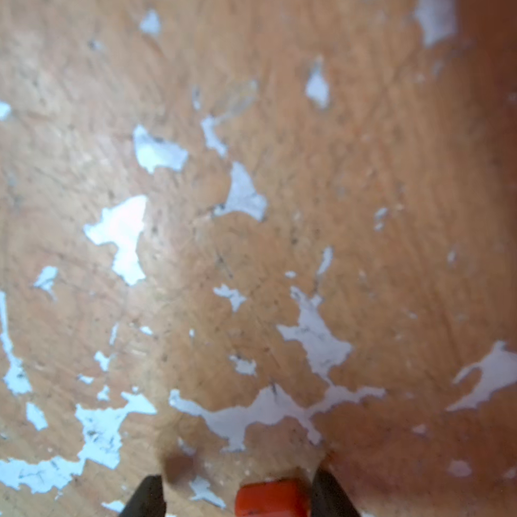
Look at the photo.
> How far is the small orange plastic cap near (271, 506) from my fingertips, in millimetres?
9 millimetres
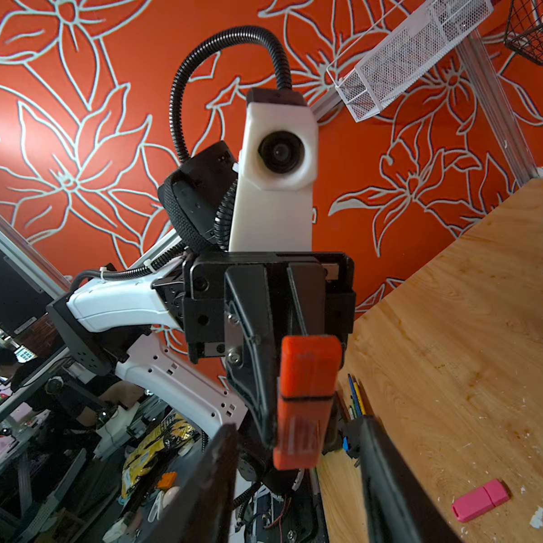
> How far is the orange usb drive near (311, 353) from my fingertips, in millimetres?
30 millimetres
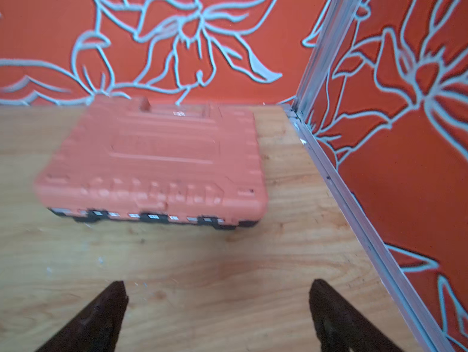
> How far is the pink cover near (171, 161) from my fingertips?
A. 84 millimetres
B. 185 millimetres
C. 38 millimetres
B
